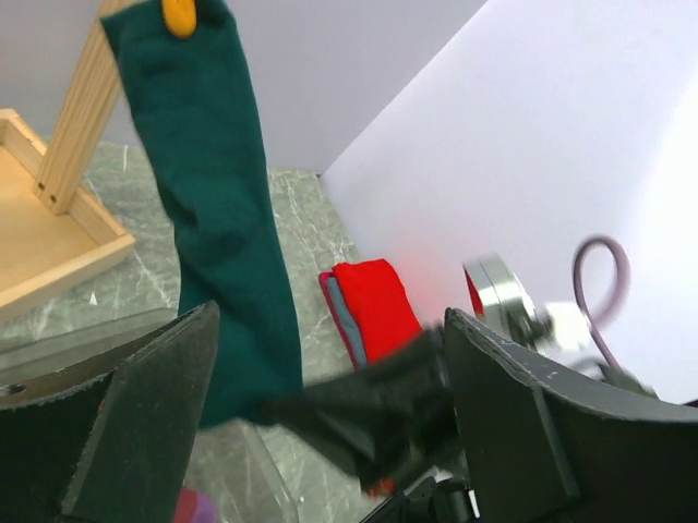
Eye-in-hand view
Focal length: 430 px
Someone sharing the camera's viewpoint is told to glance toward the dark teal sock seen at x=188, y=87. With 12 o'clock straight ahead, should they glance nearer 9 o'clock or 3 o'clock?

9 o'clock

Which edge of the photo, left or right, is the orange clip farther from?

Right

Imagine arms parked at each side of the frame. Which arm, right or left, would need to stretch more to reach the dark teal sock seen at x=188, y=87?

Right

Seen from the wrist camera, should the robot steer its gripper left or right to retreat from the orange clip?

Right

